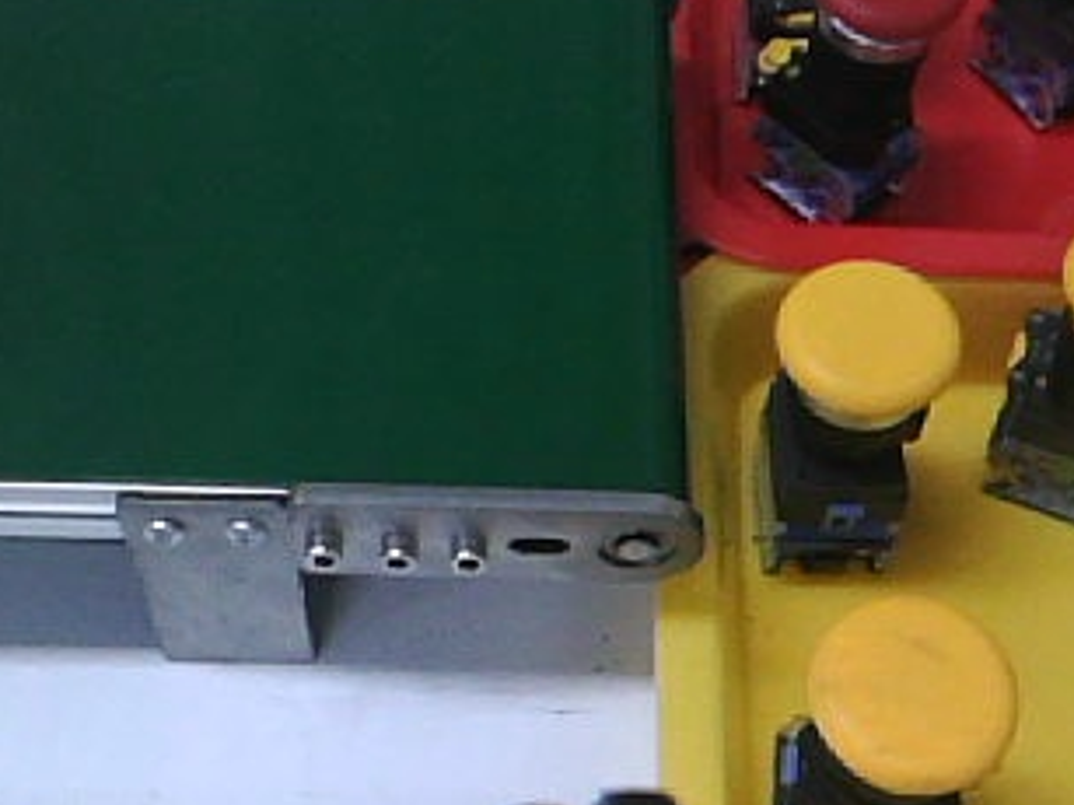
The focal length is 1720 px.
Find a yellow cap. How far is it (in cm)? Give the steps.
Position in the image: (914, 691)
Edges: (809, 694), (1016, 694)
Span in pixels = 1016 - 809 = 207 px
Physical span ≈ 3.7 cm
Depth = focal length * physical span / span in pixels = 1720 * 3.7 / 207 = 30.7 cm
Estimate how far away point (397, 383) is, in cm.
34.4
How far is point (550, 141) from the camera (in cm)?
38.0
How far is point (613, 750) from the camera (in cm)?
38.2
